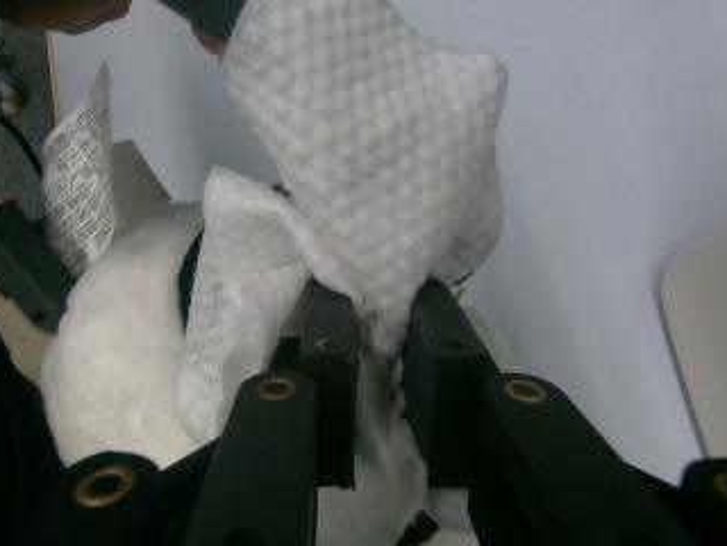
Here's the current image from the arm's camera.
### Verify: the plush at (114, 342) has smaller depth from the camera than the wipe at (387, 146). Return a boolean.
false

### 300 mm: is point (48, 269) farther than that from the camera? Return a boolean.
false

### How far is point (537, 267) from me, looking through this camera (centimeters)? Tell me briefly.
Along the camera's viewing axis, point (537, 267) is 28.5 cm out.

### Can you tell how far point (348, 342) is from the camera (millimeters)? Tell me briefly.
From the viewpoint of this photo, point (348, 342) is 77 mm away.

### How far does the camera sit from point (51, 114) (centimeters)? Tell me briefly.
Point (51, 114) has a depth from the camera of 106.5 cm.

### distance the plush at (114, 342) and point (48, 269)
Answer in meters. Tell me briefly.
The distance separating the plush at (114, 342) and point (48, 269) is roughly 0.030 m.

